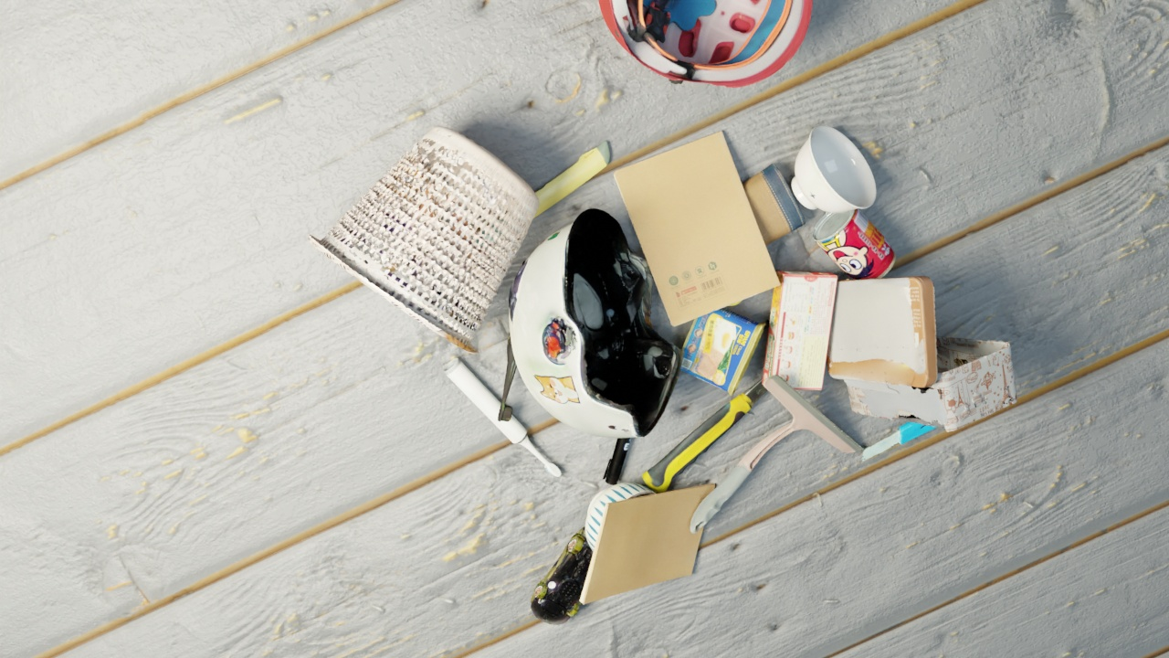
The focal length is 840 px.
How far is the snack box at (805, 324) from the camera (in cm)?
109.9
